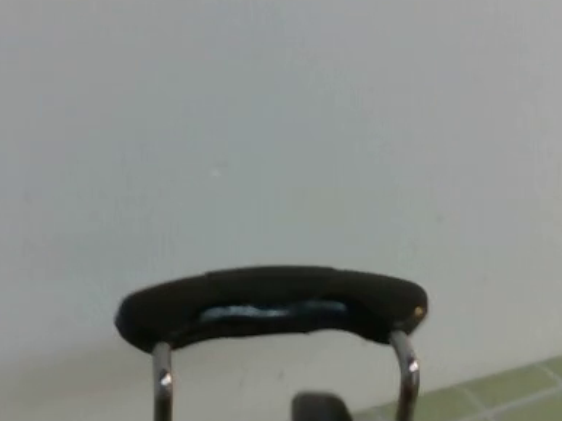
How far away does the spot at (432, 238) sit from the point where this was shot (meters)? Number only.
0.417
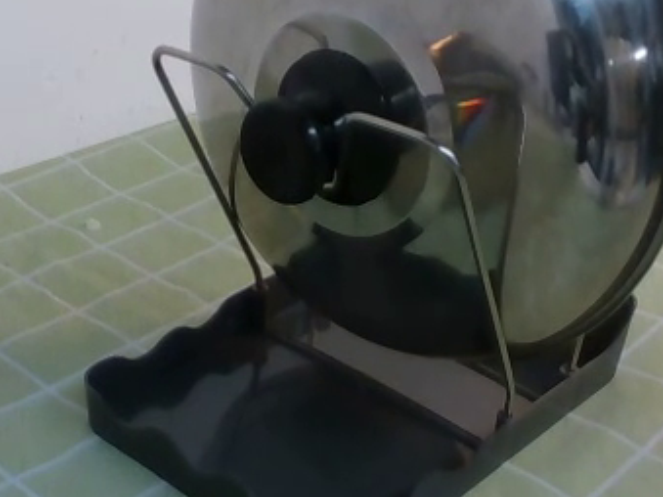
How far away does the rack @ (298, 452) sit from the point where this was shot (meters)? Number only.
0.482
